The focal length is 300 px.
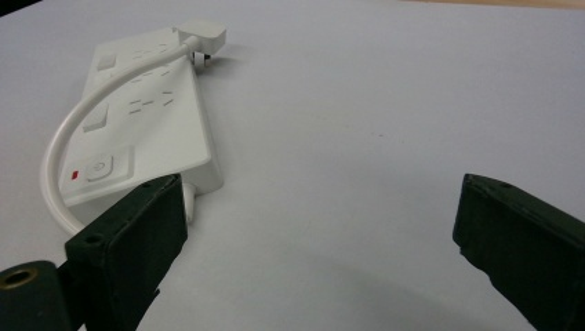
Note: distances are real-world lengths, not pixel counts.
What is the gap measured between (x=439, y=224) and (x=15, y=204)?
0.834 ft

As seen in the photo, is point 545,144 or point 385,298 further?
point 545,144

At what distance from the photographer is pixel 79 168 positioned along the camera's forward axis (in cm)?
17.0

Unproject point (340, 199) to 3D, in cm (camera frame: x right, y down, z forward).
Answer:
(2.7, 1.9, 16.8)

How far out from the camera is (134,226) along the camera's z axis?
6.7cm

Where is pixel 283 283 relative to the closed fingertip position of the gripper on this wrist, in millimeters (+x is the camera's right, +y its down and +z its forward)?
(-13, 49, 27)

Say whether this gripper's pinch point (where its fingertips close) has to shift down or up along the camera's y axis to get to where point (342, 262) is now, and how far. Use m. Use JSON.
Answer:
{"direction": "down", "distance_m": 0.040}

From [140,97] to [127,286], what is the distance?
0.19m

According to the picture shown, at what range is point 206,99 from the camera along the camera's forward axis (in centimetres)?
25.1

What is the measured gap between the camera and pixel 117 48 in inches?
11.10

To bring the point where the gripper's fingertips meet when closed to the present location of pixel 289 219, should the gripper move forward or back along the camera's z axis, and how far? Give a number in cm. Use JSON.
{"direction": "forward", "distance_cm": 5.0}

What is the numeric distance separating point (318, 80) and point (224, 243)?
159 millimetres

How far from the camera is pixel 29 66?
13.18 inches

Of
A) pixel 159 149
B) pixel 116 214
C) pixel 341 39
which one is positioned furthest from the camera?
pixel 341 39

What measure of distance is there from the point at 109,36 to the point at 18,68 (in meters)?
0.10

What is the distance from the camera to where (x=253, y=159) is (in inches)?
7.76

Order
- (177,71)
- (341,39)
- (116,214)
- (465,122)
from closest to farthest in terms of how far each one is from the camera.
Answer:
(116,214) → (465,122) → (177,71) → (341,39)

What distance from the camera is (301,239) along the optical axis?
15.4 centimetres

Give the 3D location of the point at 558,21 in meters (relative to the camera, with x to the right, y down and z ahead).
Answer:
(0.248, -0.134, 0.279)

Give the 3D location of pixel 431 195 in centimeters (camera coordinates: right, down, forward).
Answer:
(7.6, 1.6, 16.4)

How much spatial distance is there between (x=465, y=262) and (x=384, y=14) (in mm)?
287

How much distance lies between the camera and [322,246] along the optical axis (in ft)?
0.49

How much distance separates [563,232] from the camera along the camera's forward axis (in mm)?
62

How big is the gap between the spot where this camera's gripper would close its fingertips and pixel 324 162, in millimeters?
78

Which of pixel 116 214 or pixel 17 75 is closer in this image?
pixel 116 214

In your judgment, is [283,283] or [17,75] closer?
[283,283]
